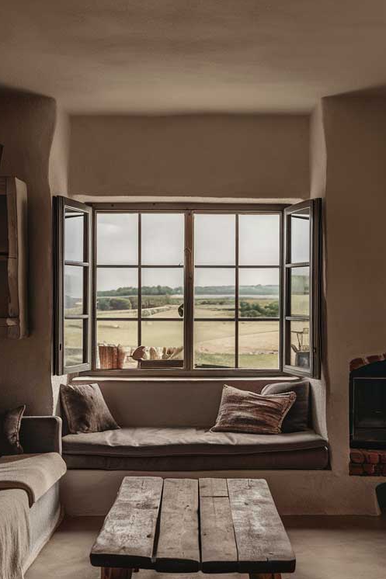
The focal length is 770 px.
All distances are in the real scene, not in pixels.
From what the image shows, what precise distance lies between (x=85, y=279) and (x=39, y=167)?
3.16ft

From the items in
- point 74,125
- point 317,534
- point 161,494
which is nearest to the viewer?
point 161,494

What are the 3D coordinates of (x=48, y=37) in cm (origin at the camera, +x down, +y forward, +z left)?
(-139, 430, 80)

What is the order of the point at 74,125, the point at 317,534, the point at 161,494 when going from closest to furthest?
1. the point at 161,494
2. the point at 317,534
3. the point at 74,125

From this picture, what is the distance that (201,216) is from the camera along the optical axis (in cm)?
640

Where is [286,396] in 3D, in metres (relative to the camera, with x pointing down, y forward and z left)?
(0.82, 5.80, -0.71)

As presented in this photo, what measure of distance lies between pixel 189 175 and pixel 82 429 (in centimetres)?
211

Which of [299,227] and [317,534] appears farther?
[299,227]

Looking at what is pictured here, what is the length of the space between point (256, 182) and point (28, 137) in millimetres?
1759

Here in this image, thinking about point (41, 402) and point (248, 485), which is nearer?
point (248, 485)

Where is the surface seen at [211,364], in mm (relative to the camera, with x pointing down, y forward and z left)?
(627, 6378, -156)

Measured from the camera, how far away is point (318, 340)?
18.3 feet

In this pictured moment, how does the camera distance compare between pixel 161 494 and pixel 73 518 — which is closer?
pixel 161 494

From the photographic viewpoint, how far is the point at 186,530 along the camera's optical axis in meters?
3.49

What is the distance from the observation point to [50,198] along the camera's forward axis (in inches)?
217

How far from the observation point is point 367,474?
548 centimetres

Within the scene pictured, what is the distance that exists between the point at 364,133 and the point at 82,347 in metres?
2.65

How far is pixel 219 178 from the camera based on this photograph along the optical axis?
600cm

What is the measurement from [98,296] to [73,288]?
2.09 ft

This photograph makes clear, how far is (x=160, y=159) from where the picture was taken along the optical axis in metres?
5.99

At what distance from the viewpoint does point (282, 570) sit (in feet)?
9.94

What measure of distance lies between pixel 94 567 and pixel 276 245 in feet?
10.3

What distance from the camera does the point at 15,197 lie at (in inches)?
202
